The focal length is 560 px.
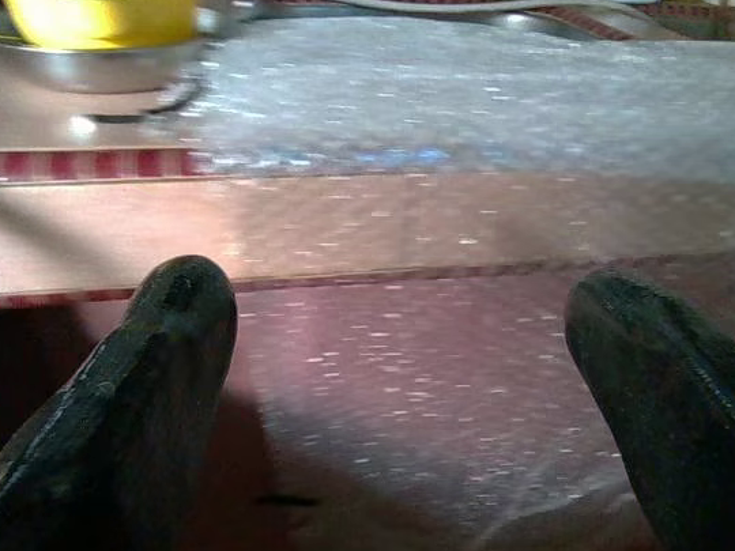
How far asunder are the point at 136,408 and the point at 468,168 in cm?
23.6

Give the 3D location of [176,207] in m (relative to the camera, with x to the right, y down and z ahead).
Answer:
(-0.092, -0.033, 0.265)

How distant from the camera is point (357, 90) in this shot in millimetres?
297

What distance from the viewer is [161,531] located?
70 mm

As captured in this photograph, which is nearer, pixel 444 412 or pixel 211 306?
pixel 211 306

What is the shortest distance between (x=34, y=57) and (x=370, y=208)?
0.684 feet

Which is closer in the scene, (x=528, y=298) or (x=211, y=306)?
(x=211, y=306)

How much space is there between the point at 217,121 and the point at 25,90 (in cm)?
13.5

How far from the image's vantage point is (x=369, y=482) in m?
0.405

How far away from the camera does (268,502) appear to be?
0.404 m

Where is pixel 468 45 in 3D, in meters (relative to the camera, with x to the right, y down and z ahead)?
(0.066, -0.151, 0.358)

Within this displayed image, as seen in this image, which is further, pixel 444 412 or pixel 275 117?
pixel 444 412

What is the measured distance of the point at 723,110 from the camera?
1.029 feet

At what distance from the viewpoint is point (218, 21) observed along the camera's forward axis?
37.0 centimetres

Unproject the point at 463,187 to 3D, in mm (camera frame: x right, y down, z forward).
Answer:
(49, -45, 281)

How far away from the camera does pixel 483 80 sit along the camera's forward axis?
313mm

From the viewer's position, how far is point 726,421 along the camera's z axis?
62mm

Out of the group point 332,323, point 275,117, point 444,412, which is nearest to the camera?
point 275,117

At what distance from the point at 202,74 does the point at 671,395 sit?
11.80 inches

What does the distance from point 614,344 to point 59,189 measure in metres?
0.251

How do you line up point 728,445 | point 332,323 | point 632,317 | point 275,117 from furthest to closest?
point 332,323 > point 275,117 > point 632,317 > point 728,445

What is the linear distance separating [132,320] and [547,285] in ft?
0.972

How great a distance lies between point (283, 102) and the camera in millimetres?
283
